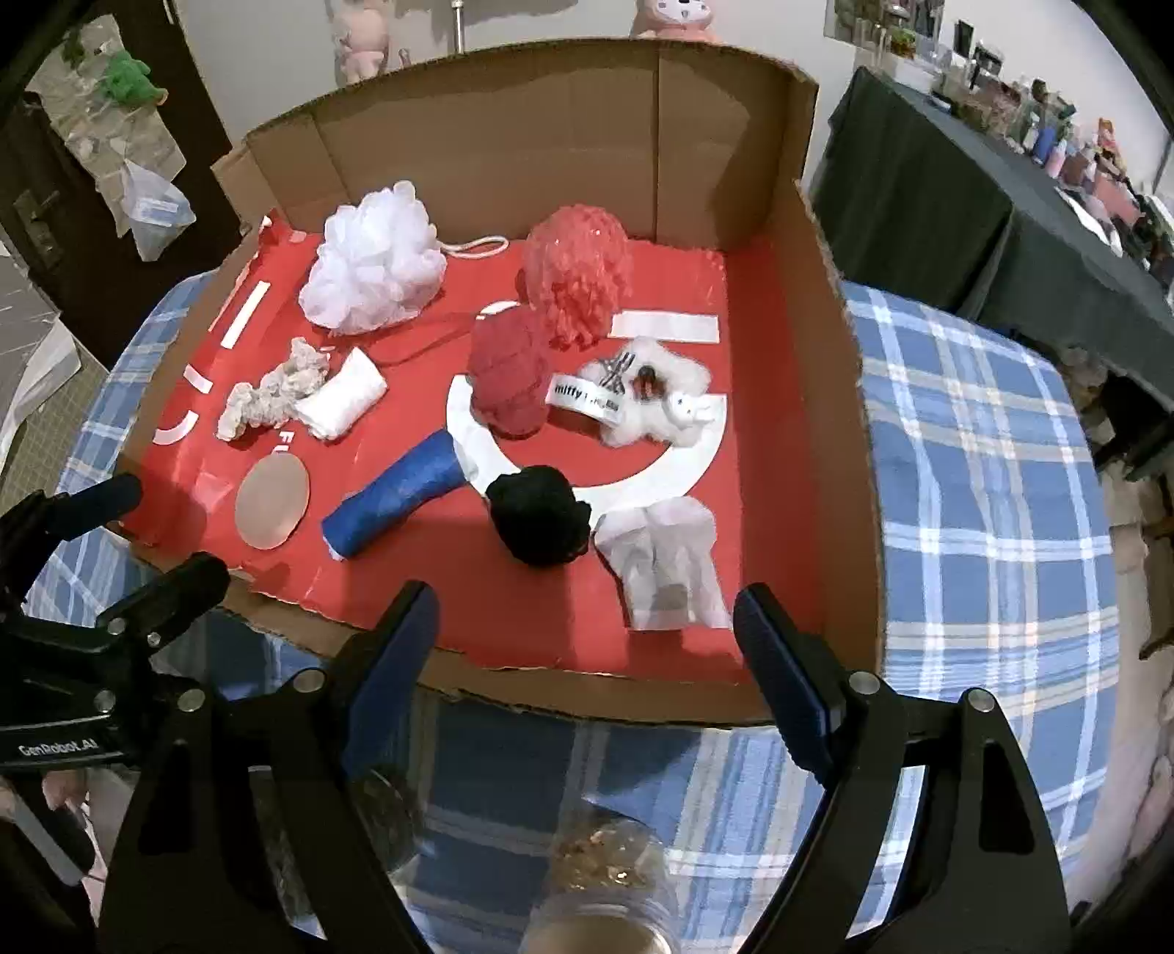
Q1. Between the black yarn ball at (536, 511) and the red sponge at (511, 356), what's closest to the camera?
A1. Looks like the black yarn ball.

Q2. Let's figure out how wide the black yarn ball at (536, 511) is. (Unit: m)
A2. About 0.035 m across.

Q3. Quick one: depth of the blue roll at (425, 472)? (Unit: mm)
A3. It's roughly 184 mm from the lens.

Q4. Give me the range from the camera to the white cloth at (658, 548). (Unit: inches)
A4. Depth: 6.4 in.

